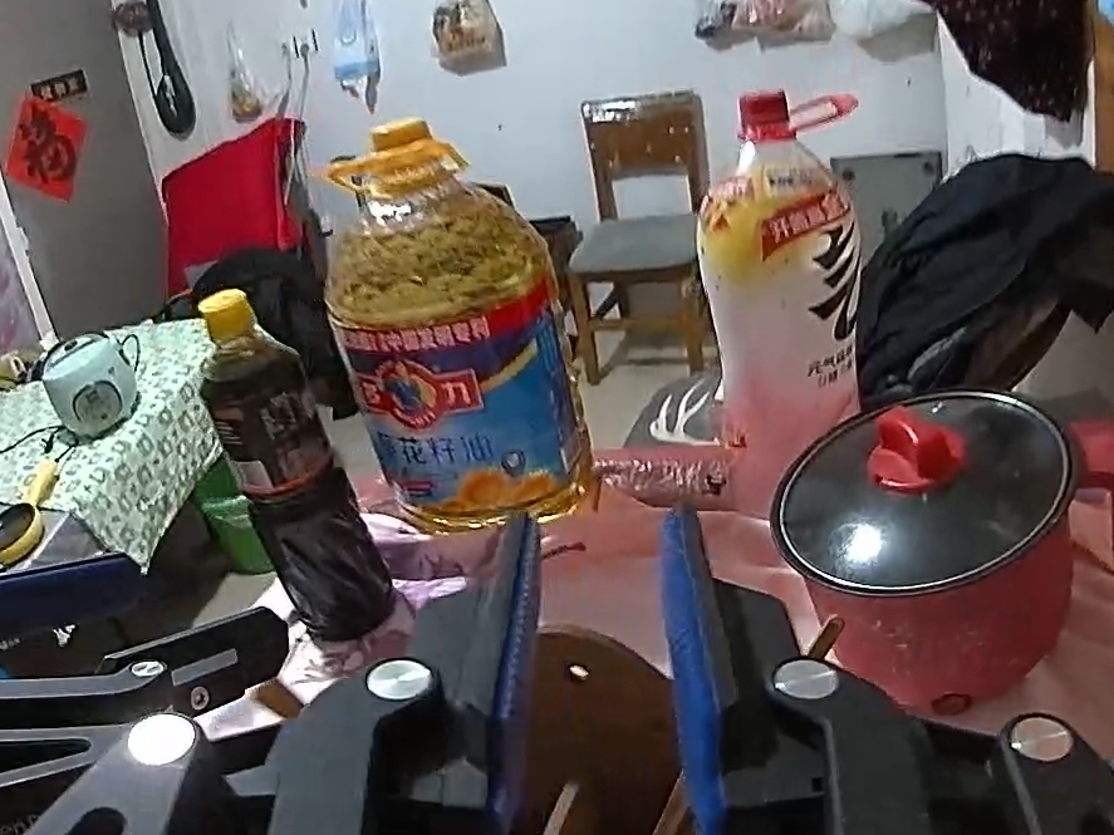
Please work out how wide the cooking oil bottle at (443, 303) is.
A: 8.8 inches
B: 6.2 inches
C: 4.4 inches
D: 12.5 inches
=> B
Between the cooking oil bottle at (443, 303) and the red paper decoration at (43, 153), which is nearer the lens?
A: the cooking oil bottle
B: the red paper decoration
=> A
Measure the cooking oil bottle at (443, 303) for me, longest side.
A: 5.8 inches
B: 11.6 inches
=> B
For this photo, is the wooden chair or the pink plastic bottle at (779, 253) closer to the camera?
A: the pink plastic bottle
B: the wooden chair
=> A
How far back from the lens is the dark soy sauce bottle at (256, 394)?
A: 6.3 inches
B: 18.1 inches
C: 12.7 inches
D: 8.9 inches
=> B
